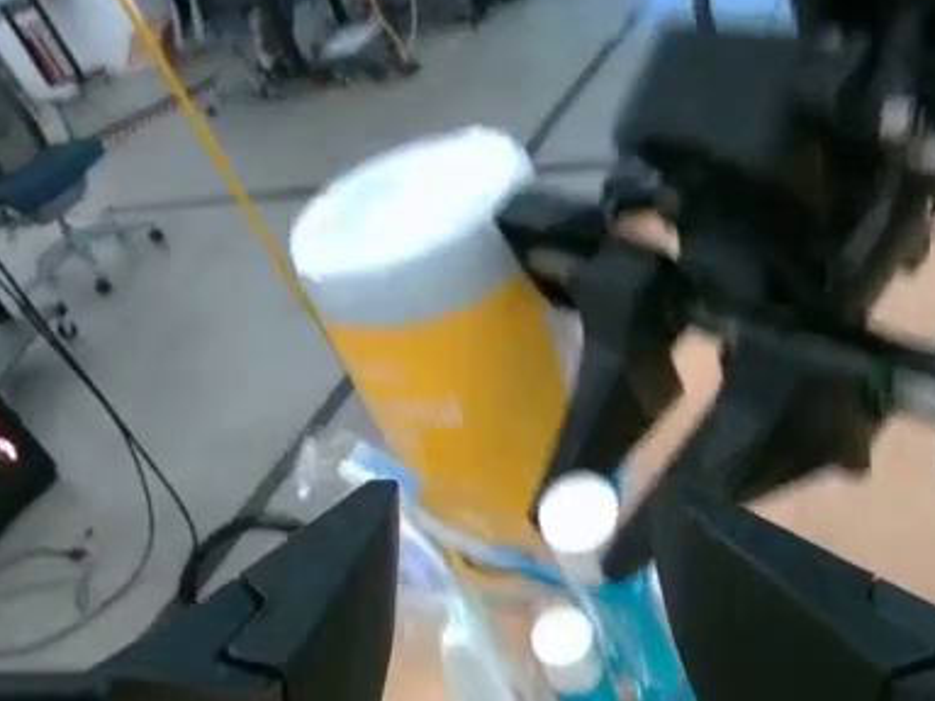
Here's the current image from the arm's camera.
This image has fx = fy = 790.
Looking through the camera, the yellow container at (439, 324) is about 30.2 centimeters away.
The left-right offset of the yellow container at (439, 324) with respect to the end effector is 1.5 centimeters left.
